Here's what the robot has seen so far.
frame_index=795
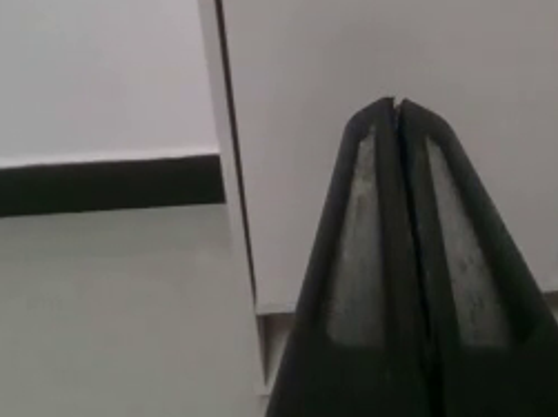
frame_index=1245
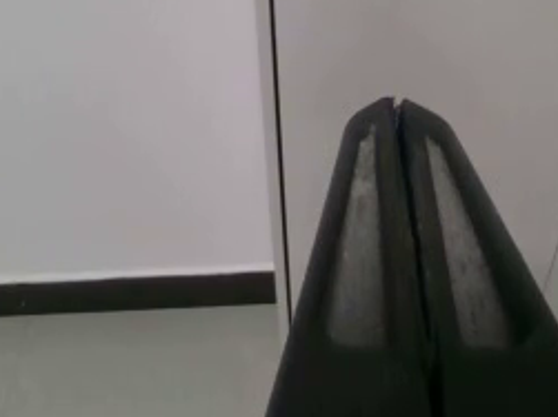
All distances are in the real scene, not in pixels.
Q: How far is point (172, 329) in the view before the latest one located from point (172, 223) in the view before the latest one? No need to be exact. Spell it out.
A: One hundred thirty-eight millimetres.
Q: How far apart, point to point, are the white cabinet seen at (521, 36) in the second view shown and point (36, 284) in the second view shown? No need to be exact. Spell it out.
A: Eight hundred fourteen millimetres.
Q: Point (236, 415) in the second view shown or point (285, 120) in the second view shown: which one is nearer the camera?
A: Point (285, 120) in the second view shown.
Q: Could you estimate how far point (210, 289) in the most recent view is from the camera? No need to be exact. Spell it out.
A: One thousand ninety-one millimetres.
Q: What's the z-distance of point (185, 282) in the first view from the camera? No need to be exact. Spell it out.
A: Seven hundred ninety millimetres.
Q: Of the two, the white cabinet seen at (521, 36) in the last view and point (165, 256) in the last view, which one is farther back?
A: Point (165, 256) in the last view.
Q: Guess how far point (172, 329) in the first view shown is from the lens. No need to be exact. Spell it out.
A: Seven hundred fifty-four millimetres.
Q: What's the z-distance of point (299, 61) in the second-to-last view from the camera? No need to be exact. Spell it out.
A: Four hundred twelve millimetres.
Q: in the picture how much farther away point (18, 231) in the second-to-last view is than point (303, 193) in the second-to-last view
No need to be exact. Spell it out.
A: Three hundred sixty-two millimetres.
